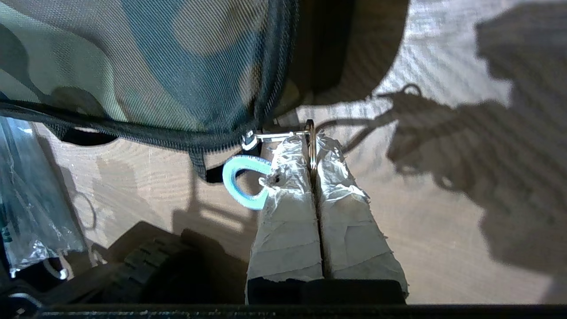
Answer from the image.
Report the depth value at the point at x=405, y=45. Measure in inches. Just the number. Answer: 9.6
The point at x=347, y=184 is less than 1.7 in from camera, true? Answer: nope
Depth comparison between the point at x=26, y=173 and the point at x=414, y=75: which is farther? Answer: point at x=26, y=173
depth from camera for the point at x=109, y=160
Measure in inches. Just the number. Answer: 19.3
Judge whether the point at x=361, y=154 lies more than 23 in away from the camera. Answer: nope
